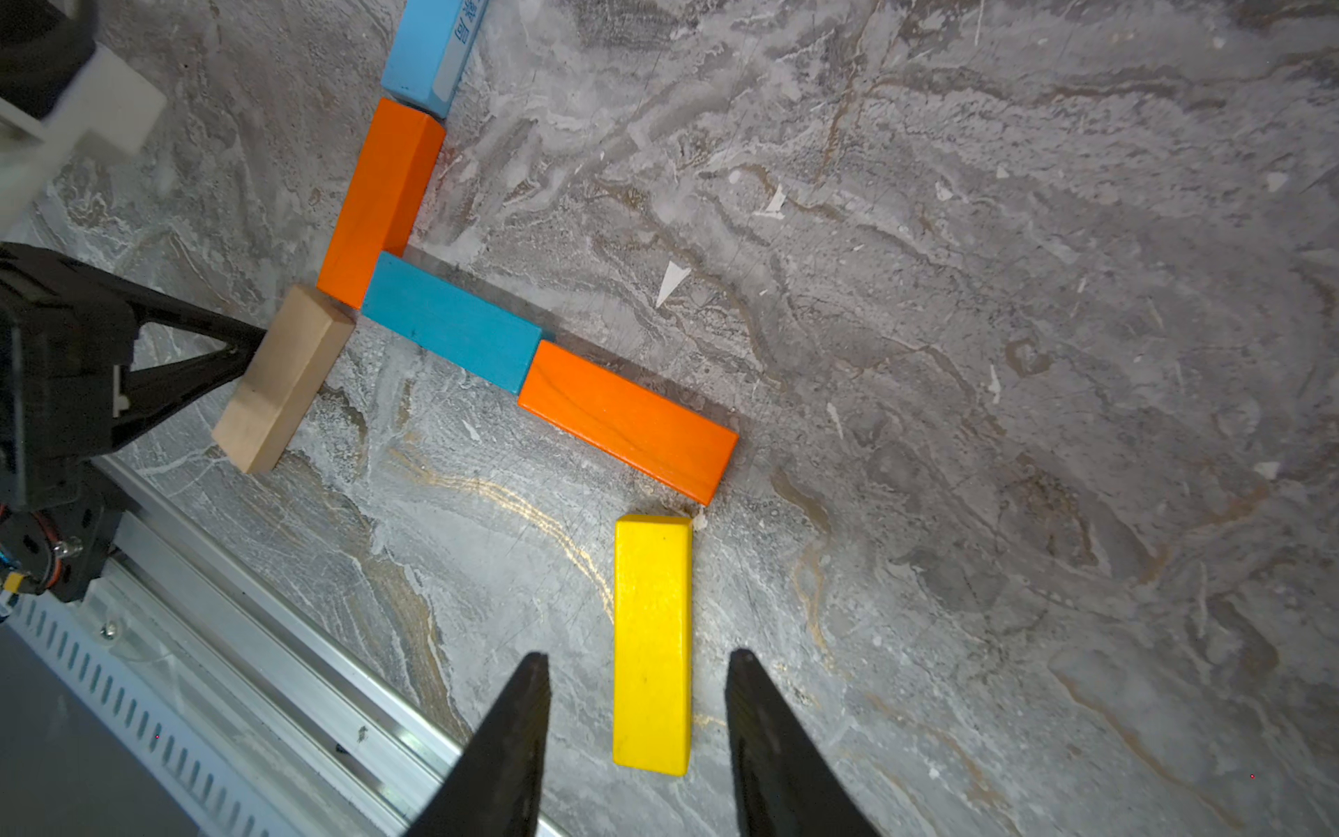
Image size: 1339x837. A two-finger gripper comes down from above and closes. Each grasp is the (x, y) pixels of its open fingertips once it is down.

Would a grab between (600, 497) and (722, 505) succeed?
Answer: No

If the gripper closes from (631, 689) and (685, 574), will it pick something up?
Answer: No

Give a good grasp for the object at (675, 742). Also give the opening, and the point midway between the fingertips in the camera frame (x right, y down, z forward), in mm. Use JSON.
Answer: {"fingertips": [[598, 626], [720, 640]], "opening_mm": 52, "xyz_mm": [6, 85, 194]}

